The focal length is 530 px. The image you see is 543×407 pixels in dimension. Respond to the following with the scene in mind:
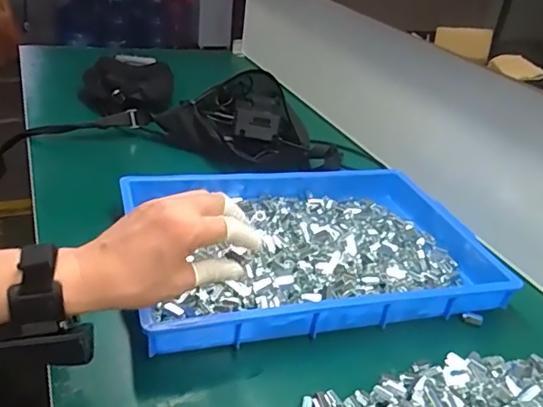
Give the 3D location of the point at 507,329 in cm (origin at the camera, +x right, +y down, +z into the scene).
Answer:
(26.7, 14.3, 59.8)

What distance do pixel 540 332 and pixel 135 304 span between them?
452mm

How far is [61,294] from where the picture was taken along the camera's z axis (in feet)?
1.23

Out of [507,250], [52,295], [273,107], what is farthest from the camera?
[273,107]

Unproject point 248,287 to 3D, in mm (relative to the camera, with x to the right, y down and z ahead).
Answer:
(-24, 89, 558)

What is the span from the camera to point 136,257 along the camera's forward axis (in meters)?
0.39

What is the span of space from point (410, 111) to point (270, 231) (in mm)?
380

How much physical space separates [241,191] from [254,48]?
0.77 meters

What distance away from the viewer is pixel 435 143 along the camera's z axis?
2.636 ft

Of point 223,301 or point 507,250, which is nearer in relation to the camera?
point 223,301

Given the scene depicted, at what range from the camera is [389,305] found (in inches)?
21.74

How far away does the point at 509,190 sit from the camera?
0.70 metres

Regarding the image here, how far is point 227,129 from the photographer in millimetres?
875

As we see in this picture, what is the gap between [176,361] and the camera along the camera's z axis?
19.68 inches

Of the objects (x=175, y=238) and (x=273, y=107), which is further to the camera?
(x=273, y=107)

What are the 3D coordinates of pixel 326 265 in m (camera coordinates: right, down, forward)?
(0.063, 0.071, 0.603)

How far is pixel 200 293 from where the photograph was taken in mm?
543

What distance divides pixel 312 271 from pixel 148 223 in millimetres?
247

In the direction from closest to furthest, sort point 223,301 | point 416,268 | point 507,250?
point 223,301
point 416,268
point 507,250

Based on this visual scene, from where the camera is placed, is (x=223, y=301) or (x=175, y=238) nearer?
(x=175, y=238)

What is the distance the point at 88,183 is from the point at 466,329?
0.64m

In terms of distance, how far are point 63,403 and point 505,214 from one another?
1.891 feet

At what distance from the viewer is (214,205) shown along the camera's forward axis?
43.1 cm
